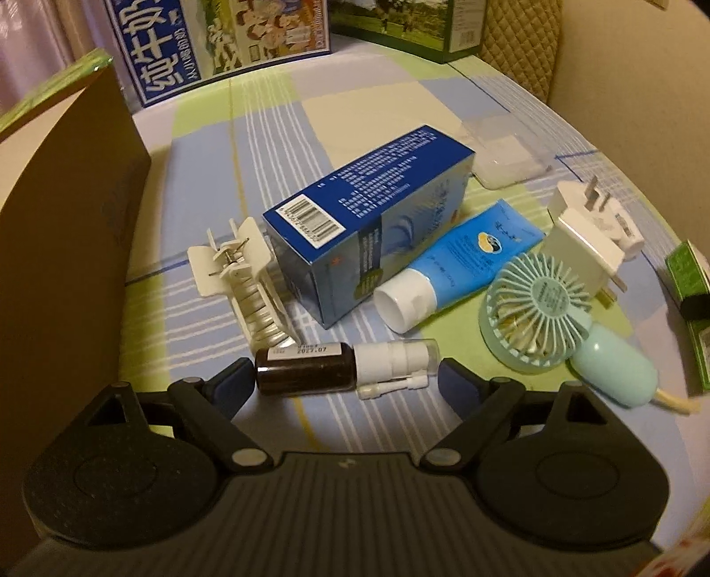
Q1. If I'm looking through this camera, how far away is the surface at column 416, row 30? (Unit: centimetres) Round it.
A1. It's roughly 35 cm from the lens.

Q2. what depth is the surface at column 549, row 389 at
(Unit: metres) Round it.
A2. That's 0.16 m.

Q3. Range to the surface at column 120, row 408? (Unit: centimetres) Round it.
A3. Estimated at 7 cm.

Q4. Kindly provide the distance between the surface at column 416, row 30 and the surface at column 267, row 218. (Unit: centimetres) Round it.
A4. It comes to 40 cm.

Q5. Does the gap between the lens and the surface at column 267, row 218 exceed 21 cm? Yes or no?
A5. No

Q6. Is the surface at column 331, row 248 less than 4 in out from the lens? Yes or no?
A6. No

